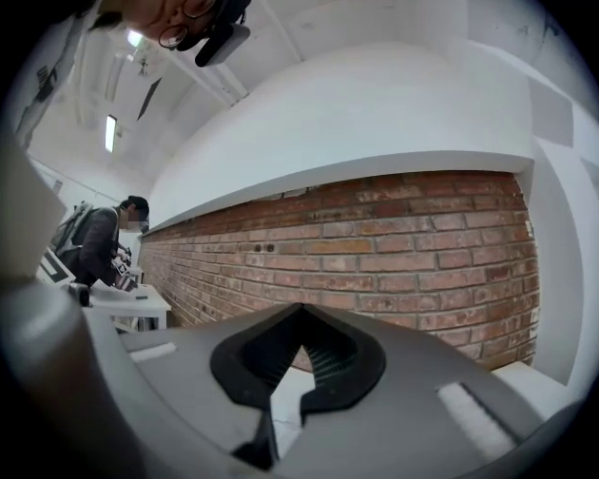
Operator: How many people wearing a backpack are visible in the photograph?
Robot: One person
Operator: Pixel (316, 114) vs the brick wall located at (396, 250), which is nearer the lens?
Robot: The brick wall located at (396, 250) is nearer.
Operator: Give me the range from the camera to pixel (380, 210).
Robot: The depth is 16.4 inches.
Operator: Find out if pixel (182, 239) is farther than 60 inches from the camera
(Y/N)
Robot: N
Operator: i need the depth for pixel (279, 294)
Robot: Around 20.0 inches.
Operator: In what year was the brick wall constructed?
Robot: The photograph cannot show that.
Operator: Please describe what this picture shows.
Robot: A wide-angle view from a gripper shows its grey body and black jaws before a red brick wall, with a person standing at a white table on the left and part of another person's face at the top.
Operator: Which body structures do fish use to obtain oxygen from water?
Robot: Most fish use gills to obtain oxygen from water.
